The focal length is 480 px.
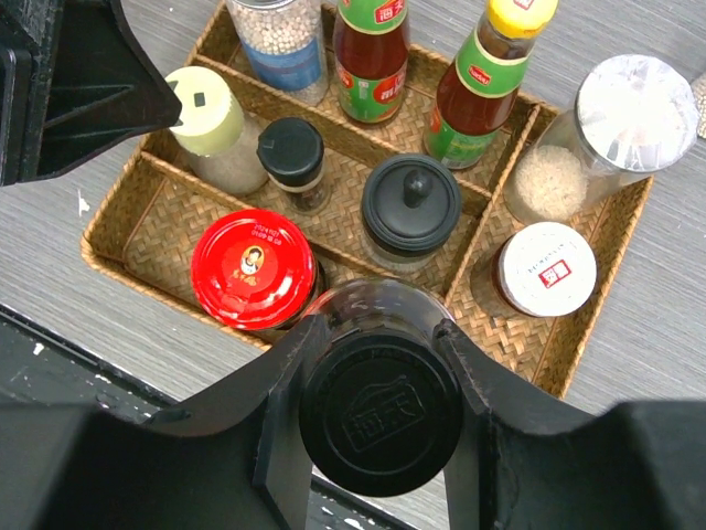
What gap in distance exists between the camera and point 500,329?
38.8 cm

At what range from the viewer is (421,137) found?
41.2 centimetres

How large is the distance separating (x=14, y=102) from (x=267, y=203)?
0.876 ft

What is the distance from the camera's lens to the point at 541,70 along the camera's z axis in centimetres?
42.0

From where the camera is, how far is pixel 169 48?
42.9 cm

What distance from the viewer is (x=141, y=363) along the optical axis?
0.392 m

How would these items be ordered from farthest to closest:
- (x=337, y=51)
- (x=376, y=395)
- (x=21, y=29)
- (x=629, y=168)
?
(x=337, y=51) → (x=629, y=168) → (x=21, y=29) → (x=376, y=395)

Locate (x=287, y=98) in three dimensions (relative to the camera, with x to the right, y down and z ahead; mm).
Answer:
(-47, -122, 356)

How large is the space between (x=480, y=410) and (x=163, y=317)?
0.364m

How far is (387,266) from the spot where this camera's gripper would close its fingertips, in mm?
213

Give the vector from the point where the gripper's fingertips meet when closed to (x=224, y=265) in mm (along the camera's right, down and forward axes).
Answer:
(-76, -20, 111)

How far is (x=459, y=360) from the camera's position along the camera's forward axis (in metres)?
0.104

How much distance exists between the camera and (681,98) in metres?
0.249

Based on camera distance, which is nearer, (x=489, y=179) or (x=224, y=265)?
(x=224, y=265)

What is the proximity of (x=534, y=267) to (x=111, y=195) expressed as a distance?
0.293m

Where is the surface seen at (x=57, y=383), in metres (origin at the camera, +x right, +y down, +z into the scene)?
(-0.233, 0.094, 0.390)

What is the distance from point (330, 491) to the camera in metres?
0.376

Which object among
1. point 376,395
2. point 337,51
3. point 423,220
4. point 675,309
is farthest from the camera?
point 675,309

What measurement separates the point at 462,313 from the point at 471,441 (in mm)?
314

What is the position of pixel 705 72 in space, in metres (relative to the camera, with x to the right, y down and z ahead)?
(0.307, -0.168, 0.393)

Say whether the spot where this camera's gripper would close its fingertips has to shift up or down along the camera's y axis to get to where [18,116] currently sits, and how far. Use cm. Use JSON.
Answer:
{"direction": "up", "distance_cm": 6.3}

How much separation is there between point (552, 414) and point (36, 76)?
155 mm

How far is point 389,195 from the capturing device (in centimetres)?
29.2

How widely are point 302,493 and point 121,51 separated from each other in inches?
6.22

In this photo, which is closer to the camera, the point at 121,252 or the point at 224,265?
the point at 224,265

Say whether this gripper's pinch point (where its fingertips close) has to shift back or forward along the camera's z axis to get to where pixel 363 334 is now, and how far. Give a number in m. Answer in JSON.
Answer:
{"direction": "back", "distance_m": 0.048}

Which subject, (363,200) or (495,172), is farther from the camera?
(495,172)
